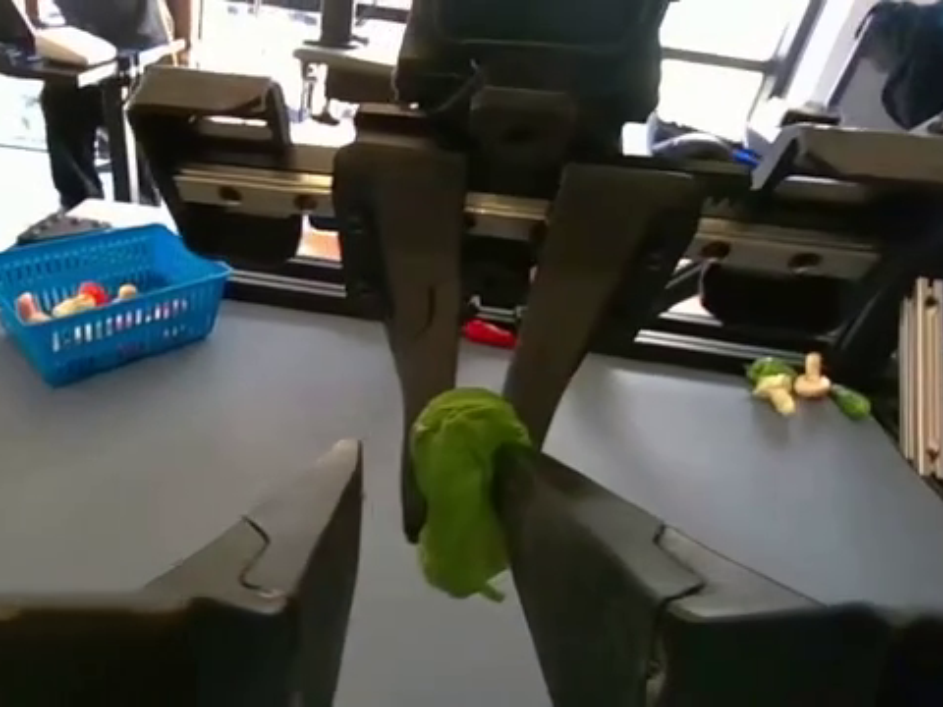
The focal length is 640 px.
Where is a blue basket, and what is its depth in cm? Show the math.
Position in the image: (81, 344)
Edges: (2, 325), (229, 269)
Span in pixels = √((229 − 2)² + (325 − 269)²) = 234 px
Physical span ≈ 15.7 cm
Depth = focal length × physical span ÷ span in pixels = 640 × 15.7 ÷ 234 = 42.9 cm
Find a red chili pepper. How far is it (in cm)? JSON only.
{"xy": [486, 334], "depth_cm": 53.8}
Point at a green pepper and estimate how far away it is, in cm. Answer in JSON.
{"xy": [853, 403], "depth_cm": 50.9}
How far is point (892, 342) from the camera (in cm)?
52.2
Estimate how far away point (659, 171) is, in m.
0.126
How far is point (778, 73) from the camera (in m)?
2.679
